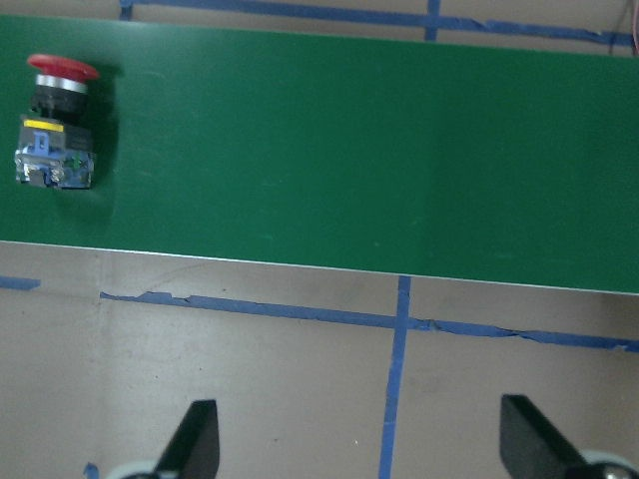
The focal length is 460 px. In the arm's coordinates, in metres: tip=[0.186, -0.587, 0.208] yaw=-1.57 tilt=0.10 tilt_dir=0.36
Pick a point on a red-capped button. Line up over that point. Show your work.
Red-capped button: at (54, 65)
Where the gripper would land: (348, 312)
Gap right in the picture ~ -0.179 m
Gap up in the picture ~ 0.170 m
Picture right, in the arm's axes = (cos(yaw), sin(yaw)) = (cos(-1.57), sin(-1.57)) = (0.001, -1.000)
Picture up, in the arm's axes = (-sin(yaw), cos(yaw)) = (1.000, 0.001)
Move = gap right * picture right + gap up * picture up = -0.179 * (0.001, -1.000) + 0.170 * (1.000, 0.001) = (0.170, 0.179) m
Target = tip + move = (0.186, -0.587) + (0.170, 0.179) = (0.356, -0.408) m
Distance to move = sqrt(0.170**2 + 0.179**2) = 0.247 m
Lined up before moving (within 0.02 m)? 0.247 >= 0.02, so no
